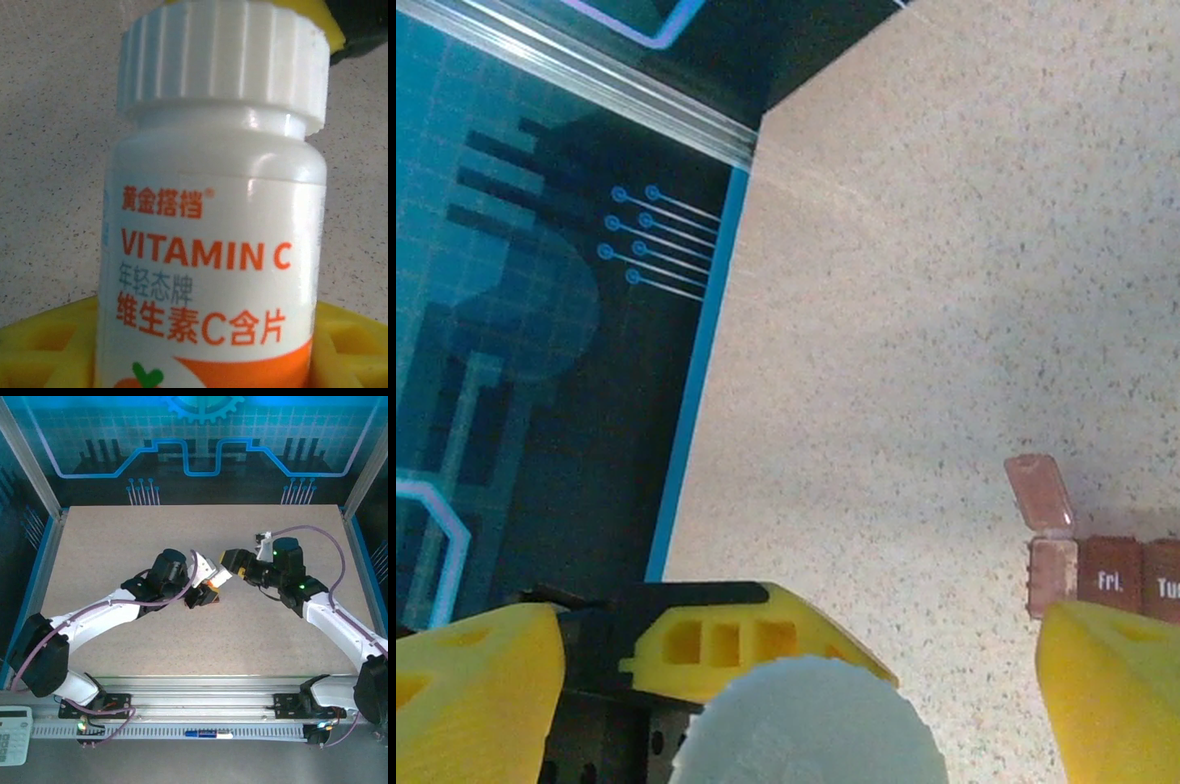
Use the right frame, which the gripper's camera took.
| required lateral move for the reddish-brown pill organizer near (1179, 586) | right |
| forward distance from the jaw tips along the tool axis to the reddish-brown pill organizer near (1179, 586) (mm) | 122 |
